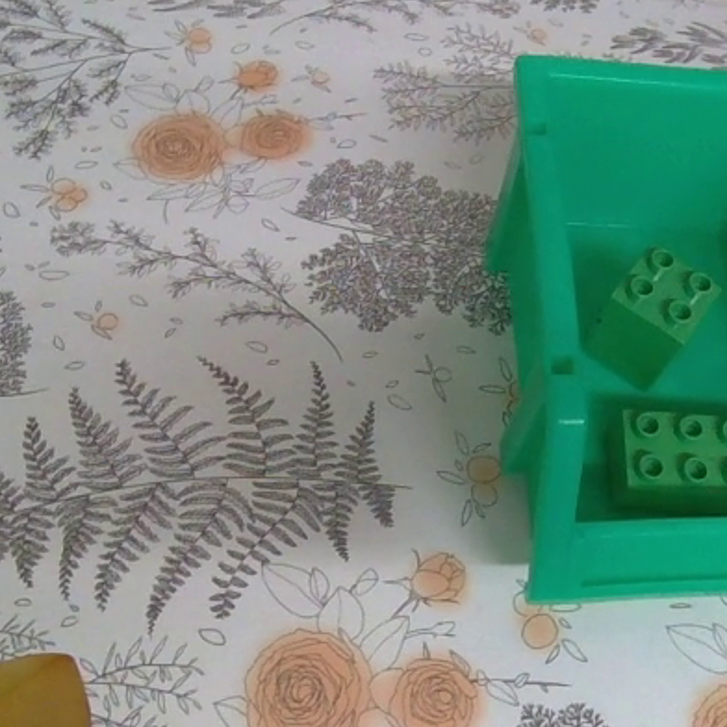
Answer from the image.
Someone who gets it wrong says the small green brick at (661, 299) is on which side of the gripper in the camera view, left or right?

Left

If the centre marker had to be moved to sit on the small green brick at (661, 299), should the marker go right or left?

Right

